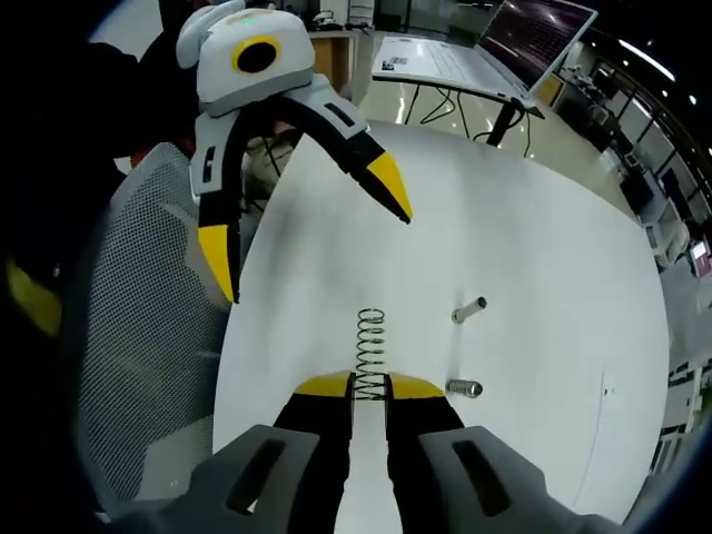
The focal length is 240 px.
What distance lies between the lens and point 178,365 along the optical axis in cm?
19.4

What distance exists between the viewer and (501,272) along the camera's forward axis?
27.6cm

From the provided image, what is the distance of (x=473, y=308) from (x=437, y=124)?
1.951 metres

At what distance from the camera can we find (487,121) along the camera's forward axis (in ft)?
5.813

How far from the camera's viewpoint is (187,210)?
201mm

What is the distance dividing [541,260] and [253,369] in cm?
41.5

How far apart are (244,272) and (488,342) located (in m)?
0.306

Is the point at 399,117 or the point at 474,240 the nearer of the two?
the point at 474,240

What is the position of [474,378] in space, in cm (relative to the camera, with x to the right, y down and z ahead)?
(12.2, 11.9, 22.2)

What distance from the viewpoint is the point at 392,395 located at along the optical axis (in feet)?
0.283

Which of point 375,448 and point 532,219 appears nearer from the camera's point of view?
point 375,448

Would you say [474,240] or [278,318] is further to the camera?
[474,240]

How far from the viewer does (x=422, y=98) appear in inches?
72.73

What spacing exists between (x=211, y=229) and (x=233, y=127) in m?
0.070

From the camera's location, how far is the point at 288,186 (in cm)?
32.0

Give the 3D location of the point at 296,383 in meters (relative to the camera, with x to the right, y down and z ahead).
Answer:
(-0.071, 0.115, 0.217)

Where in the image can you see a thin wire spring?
(369, 346)

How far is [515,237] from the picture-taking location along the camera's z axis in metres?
0.300
